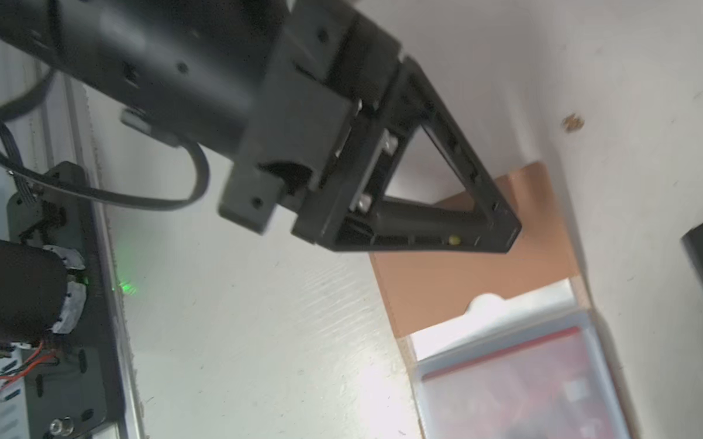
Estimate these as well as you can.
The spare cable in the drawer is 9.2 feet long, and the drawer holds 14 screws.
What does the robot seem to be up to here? Reaching over a flat tan piece, perhaps to handle it
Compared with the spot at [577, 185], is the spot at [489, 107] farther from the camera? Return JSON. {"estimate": true}
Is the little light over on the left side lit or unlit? Lit
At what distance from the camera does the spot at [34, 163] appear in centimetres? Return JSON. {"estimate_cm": 41.3}
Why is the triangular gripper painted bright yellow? The triangular gripper is actually black, not bright yellow.
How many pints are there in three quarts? Six pints
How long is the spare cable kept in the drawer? The spare cable is 9.2 feet long.
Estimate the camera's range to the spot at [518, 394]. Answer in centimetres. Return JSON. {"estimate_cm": 17.6}
